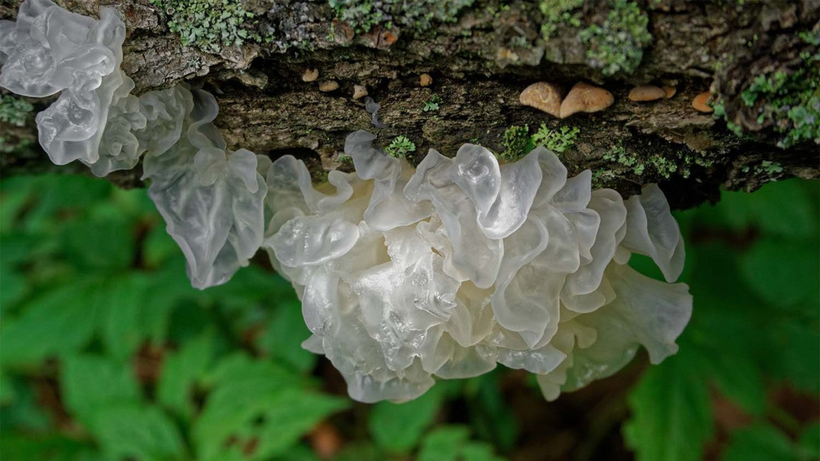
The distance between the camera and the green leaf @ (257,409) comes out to 35.7 cm.
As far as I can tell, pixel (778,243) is 37.5 cm from the camera.
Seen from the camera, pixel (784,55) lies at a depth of 19.0 cm.
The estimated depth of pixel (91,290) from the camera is 37.5 cm.
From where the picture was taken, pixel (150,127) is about 23.3 cm away.
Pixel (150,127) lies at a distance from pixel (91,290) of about 16.5 cm.
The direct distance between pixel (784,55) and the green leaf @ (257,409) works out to 24.2 cm.
